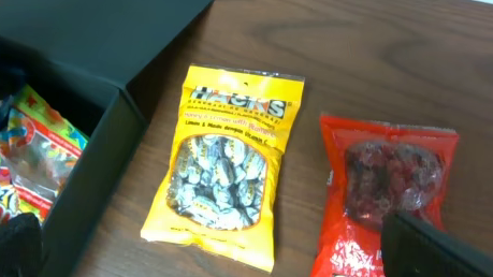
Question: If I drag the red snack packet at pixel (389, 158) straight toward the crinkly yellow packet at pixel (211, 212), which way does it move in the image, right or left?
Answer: Left.

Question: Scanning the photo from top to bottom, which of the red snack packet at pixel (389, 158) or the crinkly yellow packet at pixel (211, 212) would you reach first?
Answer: The red snack packet.

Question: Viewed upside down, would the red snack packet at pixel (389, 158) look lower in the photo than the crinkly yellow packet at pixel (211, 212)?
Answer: Yes.

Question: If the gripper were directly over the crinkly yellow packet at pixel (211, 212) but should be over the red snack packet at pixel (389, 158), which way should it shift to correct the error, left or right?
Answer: Right.

